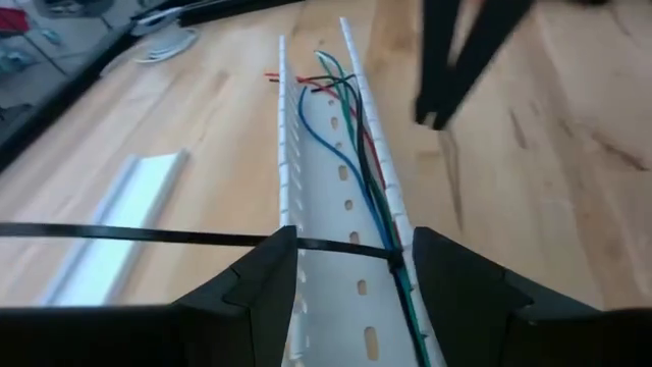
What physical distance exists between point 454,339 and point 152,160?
265mm

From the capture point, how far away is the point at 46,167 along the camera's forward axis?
309 mm

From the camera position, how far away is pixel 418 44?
275 millimetres

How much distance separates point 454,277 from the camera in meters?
0.08

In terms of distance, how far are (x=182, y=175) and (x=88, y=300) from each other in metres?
0.10

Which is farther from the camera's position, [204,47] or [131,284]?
[204,47]

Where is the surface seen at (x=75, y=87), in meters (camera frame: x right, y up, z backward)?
(-0.310, 0.122, -0.400)

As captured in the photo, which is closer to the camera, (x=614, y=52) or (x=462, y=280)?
(x=462, y=280)

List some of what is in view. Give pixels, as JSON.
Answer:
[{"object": "limp cables", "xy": [361, 152]}]

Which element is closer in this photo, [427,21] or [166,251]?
[427,21]

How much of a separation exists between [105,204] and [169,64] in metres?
0.21

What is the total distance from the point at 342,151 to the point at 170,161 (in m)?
0.14

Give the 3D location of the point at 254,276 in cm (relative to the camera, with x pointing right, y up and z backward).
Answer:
(-1.6, -1.9, -7.0)

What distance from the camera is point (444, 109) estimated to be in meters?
0.09

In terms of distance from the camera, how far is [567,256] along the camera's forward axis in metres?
0.14

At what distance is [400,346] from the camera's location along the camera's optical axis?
0.446 feet

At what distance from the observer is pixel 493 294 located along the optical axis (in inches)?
2.55

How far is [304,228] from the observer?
7.33 inches
